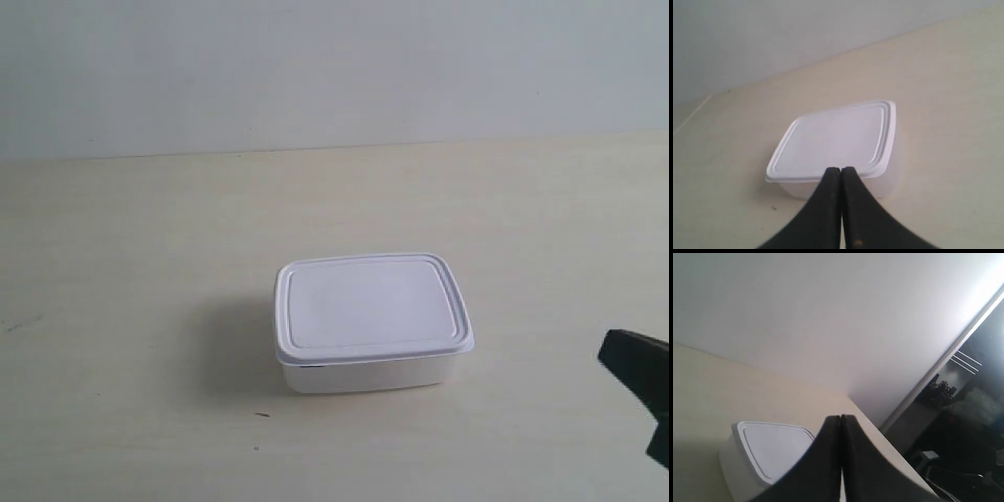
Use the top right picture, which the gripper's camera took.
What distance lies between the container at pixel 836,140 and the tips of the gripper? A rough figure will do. Approximately 23 cm
